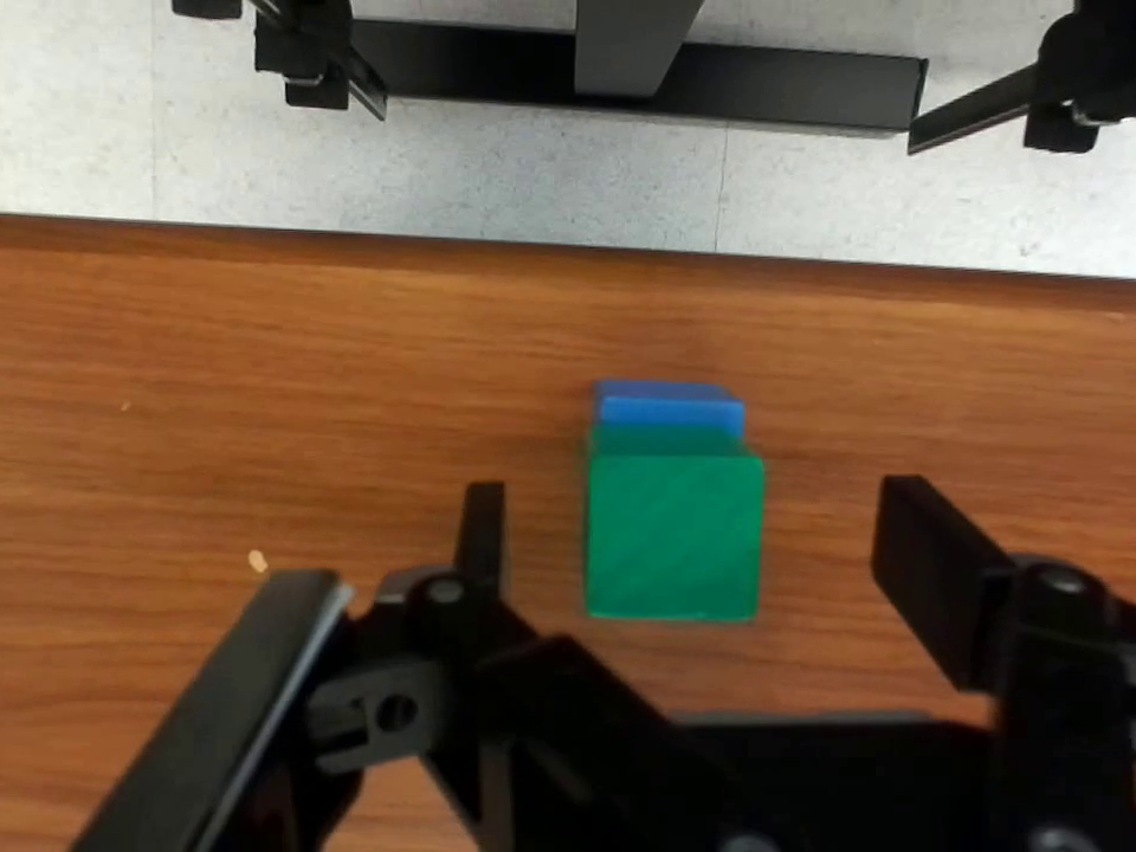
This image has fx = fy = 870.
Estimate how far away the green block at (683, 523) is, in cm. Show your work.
Physical span ≈ 2.9 cm
Edges: (585, 520), (760, 526)
Span in pixels = sqrt((760 - 585)^2 + (526 - 520)^2) = 175 px
Depth = focal length * physical span / span in pixels = 870 * 2.9 / 175 = 14.4 cm
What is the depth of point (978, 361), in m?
0.203
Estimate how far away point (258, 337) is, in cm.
20.6
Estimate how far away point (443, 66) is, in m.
0.897
